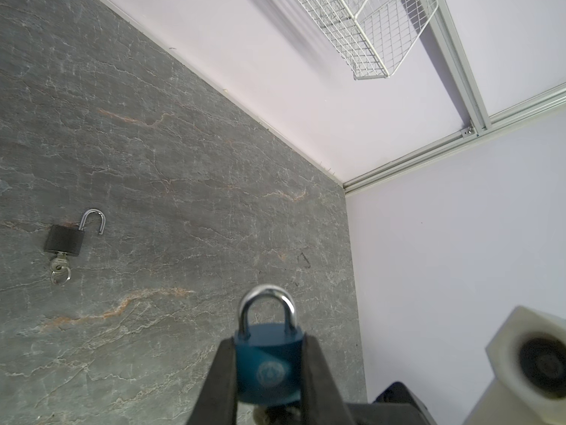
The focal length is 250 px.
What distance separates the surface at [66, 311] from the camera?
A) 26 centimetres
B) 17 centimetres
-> A)
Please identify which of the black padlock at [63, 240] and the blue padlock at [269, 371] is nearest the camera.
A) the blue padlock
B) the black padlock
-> A)
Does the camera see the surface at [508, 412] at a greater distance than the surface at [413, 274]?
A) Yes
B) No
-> B)
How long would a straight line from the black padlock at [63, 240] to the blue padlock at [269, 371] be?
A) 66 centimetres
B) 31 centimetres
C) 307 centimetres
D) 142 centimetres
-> B)
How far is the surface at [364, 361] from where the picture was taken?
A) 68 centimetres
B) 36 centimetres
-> A)
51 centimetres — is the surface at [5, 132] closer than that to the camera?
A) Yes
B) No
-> A)
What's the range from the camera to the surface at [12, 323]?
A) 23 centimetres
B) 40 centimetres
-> A)
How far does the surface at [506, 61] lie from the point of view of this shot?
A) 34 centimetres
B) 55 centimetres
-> B)
